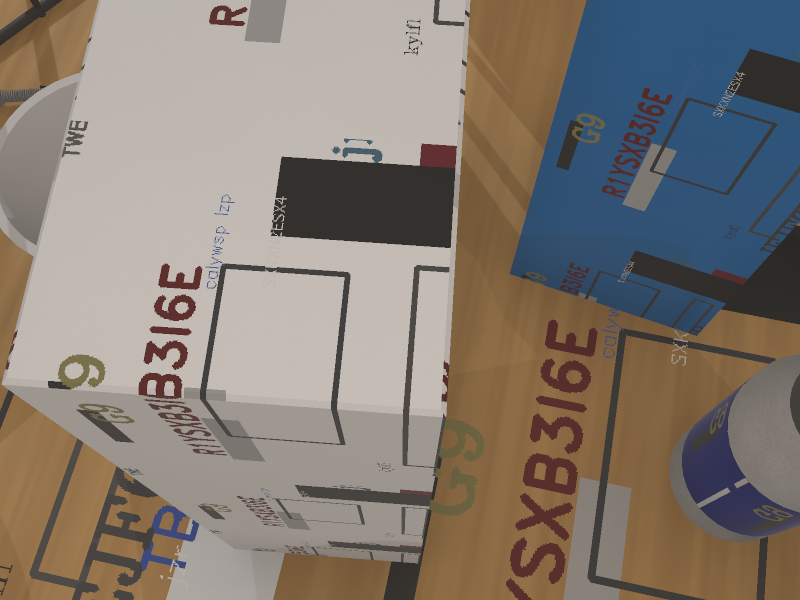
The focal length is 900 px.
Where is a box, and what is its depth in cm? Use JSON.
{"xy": [258, 264], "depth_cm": 13.0}
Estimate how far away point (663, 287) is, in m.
0.304
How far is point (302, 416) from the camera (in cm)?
12.8
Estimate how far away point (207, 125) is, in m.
0.139
